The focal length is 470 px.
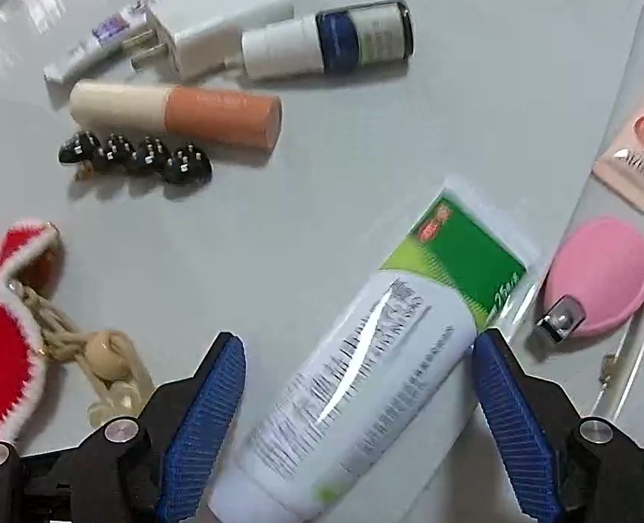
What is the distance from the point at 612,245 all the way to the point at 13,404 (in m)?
0.194

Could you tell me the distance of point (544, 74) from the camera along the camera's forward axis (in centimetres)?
16.5

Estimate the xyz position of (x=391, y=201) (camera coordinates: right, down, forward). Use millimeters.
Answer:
(22, -19, 146)

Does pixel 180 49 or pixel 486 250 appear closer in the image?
pixel 486 250

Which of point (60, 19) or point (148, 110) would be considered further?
point (60, 19)

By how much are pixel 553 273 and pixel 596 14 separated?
156mm

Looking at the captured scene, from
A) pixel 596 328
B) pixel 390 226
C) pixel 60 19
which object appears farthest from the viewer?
pixel 60 19

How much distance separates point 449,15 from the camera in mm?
179

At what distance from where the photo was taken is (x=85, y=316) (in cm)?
13.6

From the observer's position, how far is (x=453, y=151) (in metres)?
0.152

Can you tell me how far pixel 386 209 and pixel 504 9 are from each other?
0.124m

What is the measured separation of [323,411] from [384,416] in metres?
0.015

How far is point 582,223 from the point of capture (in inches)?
5.51

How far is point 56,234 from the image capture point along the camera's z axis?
0.142 metres

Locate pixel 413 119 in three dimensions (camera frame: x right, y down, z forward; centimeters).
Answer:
(3.2, -5.1, 15.8)

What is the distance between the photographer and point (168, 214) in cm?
14.8

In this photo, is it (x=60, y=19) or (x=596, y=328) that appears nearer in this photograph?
(x=596, y=328)

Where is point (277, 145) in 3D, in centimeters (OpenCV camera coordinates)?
(-1.5, -3.9, 15.6)

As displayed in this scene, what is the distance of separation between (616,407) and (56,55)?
26.6 cm

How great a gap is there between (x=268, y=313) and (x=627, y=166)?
0.453 ft

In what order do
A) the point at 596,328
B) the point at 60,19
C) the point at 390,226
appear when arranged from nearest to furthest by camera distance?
1. the point at 596,328
2. the point at 390,226
3. the point at 60,19

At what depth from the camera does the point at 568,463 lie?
69 mm

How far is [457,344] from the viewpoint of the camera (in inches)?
4.57
